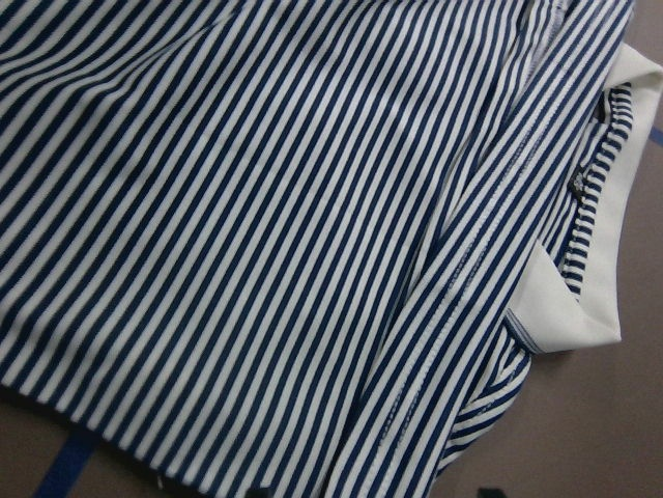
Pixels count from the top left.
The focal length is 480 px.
depth at point (404, 472) ... 18.8 cm
distance from point (509, 462) to point (460, 77) ... 18.6 cm
point (173, 460)/point (601, 285) closer to camera ... point (173, 460)
range point (601, 285) to point (173, 460) ... 21.1 cm
point (402, 272) observed depth ... 21.5 cm
point (460, 77) depth from viewpoint ... 24.5 cm
depth to point (396, 284) ... 21.3 cm
